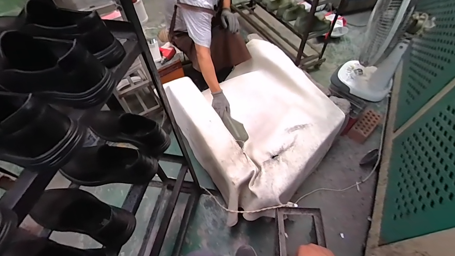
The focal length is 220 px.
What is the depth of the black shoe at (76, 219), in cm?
51.1
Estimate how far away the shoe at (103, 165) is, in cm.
58.6
